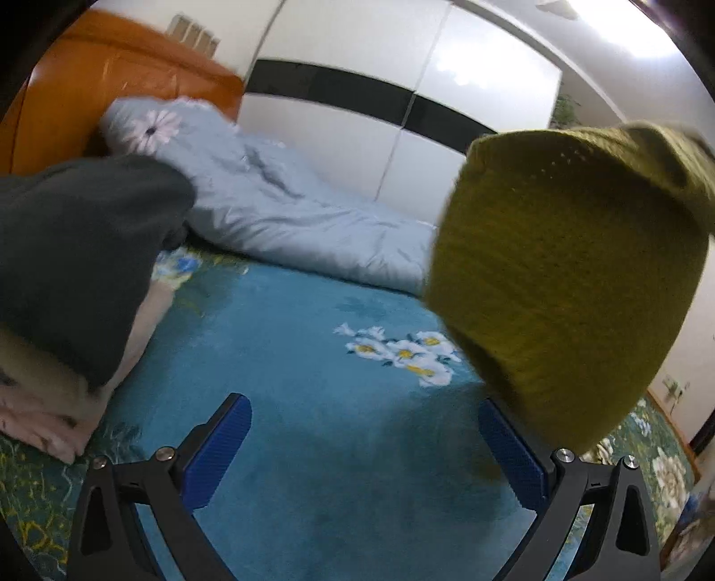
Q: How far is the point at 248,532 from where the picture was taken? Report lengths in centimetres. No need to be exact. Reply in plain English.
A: The point at 248,532 lies at roughly 15 cm from the camera.
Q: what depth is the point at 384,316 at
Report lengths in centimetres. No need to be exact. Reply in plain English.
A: Along the camera's viewing axis, the point at 384,316 is 51 cm out.
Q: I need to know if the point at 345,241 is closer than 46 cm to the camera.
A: Nope
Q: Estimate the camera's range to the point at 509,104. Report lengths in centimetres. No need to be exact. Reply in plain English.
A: In this image, the depth of the point at 509,104 is roughly 133 cm.
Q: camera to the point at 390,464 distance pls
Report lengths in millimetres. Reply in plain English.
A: The estimated depth of the point at 390,464 from the camera is 247 mm.
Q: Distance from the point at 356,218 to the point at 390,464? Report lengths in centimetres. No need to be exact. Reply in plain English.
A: The point at 356,218 lies at a distance from the point at 390,464 of about 68 cm.
